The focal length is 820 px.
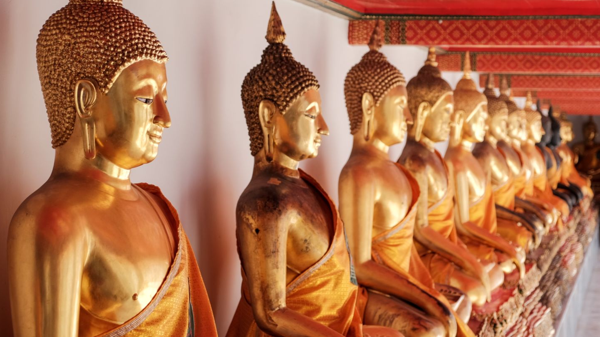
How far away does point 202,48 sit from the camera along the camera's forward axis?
3.31 meters

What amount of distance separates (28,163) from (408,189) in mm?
2006

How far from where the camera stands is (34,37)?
236cm

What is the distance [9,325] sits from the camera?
2.27 m

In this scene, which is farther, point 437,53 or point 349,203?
point 437,53

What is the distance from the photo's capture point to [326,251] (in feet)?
9.61

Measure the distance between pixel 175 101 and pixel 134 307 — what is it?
1.20m

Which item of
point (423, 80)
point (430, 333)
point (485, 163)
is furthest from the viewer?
point (485, 163)

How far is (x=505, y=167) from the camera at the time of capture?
6410 millimetres

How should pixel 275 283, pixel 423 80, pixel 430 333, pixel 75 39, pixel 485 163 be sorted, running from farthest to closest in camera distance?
pixel 485 163 > pixel 423 80 > pixel 430 333 > pixel 275 283 > pixel 75 39

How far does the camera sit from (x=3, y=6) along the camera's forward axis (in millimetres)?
2223

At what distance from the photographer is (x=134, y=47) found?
210 centimetres

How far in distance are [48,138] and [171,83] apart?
2.42ft

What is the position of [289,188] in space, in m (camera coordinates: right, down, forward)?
(-0.04, 0.07, 2.94)

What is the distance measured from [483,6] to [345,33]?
0.85 meters

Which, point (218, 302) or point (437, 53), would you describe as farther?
point (437, 53)

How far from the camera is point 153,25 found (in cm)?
293

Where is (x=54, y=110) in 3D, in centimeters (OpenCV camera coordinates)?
(-63, -15, 208)

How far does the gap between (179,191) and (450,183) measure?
209 cm

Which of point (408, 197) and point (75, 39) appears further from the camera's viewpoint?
point (408, 197)

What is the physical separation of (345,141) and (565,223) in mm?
4232

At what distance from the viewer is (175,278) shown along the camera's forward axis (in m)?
2.23

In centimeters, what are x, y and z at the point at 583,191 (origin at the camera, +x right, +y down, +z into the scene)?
(386, 31, 1110)
